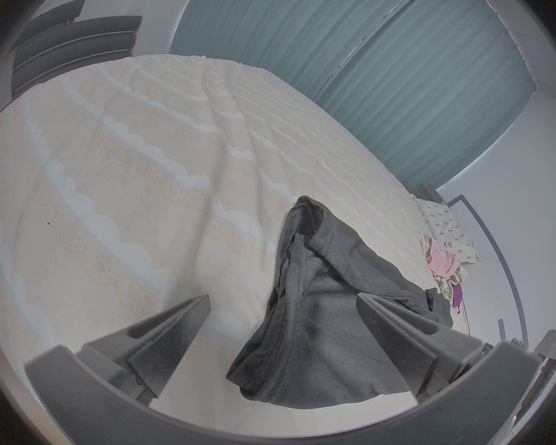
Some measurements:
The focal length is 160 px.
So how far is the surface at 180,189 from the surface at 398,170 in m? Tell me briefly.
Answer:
The distance of the surface at 180,189 from the surface at 398,170 is about 1.927 metres.
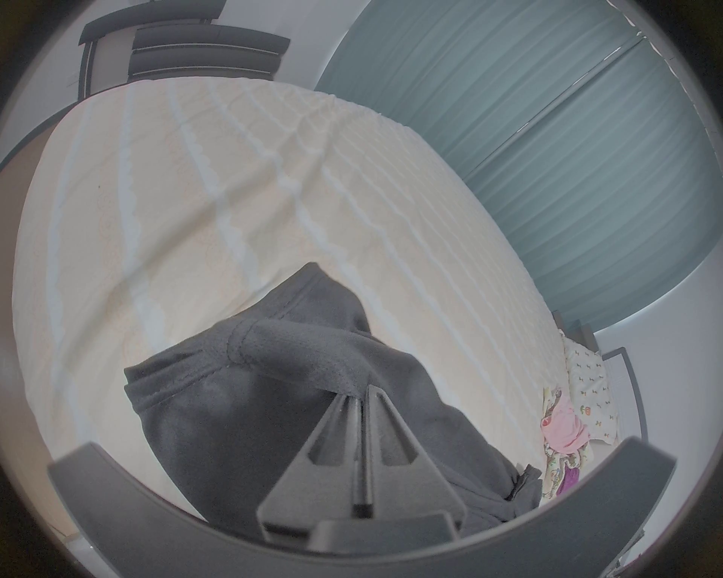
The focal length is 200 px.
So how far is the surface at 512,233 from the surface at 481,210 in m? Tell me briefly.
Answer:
The distance of the surface at 512,233 from the surface at 481,210 is about 0.620 metres.
